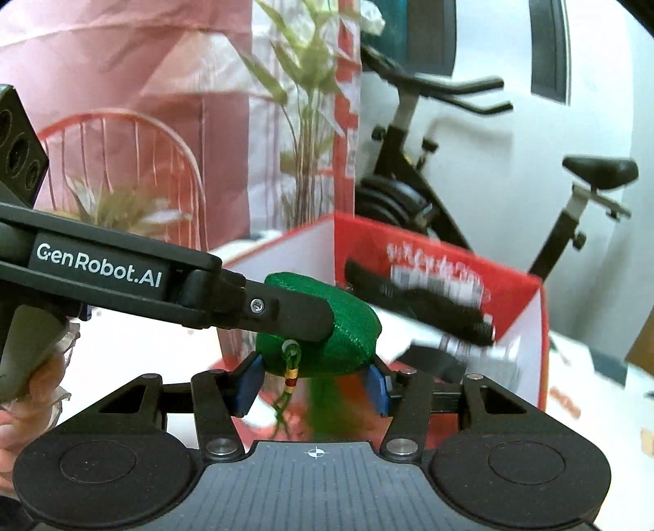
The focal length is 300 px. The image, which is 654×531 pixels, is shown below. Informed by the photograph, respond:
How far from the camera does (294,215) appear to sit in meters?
0.744

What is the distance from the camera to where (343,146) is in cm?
77.8

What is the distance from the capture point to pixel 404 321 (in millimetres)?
337

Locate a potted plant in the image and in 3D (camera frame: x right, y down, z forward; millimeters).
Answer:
[303, 123], at (-25, -376, 639)

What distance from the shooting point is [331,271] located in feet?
1.506

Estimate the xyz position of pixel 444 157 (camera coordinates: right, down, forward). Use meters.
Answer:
(0.496, -0.482, 1.010)

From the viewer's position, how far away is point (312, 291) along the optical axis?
139mm

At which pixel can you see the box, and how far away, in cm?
(429,253), 36.5 cm

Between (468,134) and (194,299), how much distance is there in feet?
3.822

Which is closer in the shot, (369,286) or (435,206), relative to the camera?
(369,286)

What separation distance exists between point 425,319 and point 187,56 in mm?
535

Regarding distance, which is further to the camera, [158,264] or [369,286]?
[369,286]

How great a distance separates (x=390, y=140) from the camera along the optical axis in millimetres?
855

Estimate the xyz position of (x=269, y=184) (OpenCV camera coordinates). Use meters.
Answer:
(-0.099, -0.222, 0.646)

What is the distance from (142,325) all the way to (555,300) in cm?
130.2

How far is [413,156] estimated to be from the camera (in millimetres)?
952

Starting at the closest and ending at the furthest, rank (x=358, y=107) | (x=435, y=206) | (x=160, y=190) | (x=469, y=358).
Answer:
(x=469, y=358)
(x=160, y=190)
(x=358, y=107)
(x=435, y=206)

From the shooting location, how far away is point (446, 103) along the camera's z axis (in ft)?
2.849

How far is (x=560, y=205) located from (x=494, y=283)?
0.843m
